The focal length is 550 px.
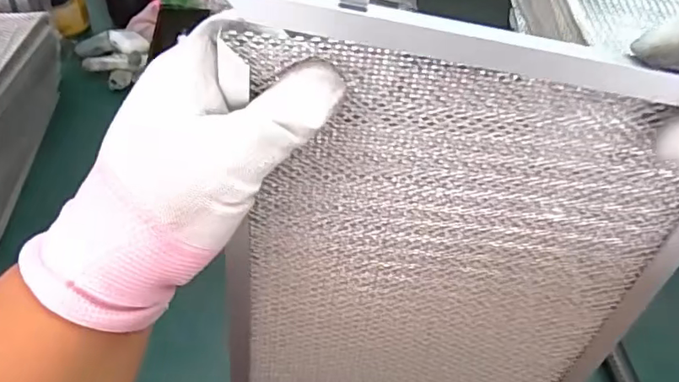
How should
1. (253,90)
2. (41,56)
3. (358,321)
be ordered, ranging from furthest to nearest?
(41,56), (358,321), (253,90)

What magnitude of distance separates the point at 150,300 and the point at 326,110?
0.104 m

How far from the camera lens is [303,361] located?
1.114 feet

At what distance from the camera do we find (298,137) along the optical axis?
20.2 centimetres

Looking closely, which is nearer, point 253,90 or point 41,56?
point 253,90

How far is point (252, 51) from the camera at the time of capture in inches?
7.97

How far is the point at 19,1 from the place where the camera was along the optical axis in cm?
61.6

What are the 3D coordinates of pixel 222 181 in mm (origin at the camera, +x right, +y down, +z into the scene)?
(-41, -3, 191)

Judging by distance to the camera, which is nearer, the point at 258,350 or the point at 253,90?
the point at 253,90

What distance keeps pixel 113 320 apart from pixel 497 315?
20.3 centimetres

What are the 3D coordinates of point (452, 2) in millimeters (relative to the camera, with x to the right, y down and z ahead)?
(263, -443, 1304)

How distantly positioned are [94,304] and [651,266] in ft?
0.787

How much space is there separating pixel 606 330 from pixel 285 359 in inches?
7.07

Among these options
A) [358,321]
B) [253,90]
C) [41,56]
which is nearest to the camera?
[253,90]

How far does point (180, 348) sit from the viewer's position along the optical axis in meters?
0.419

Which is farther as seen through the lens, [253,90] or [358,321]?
[358,321]

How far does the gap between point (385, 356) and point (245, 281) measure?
11.3cm

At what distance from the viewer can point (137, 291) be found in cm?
20.9

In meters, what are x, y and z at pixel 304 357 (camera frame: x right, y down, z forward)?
(-0.022, 0.102, 0.337)

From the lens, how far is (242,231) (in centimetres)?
26.1

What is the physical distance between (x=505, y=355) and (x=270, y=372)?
14.3cm

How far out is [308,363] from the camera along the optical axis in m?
0.341

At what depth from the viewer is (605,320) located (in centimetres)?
28.8
